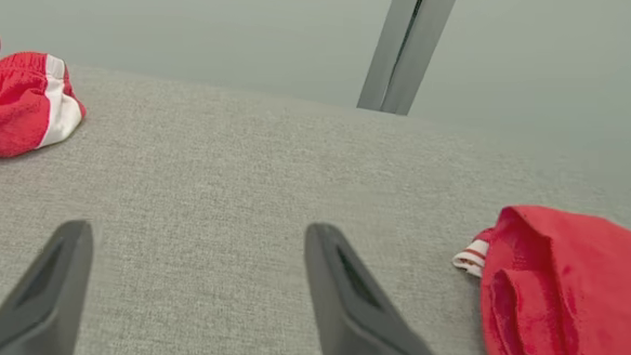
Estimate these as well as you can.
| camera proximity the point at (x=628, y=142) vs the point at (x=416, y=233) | the point at (x=416, y=233) |
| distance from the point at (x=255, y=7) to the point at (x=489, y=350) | 22 inches |
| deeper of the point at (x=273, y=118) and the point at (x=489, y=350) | the point at (x=273, y=118) |
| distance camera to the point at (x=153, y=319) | 8 inches |
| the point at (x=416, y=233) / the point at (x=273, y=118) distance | 6 inches |
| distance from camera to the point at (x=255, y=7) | 28 inches |
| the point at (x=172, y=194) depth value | 11 inches |
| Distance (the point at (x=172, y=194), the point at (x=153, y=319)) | 4 inches |
